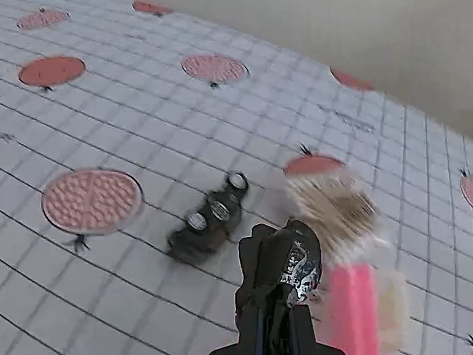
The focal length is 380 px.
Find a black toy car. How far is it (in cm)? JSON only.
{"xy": [205, 228], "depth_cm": 21.4}
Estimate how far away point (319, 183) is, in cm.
27.1
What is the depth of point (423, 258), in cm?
28.9
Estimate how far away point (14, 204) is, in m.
0.218
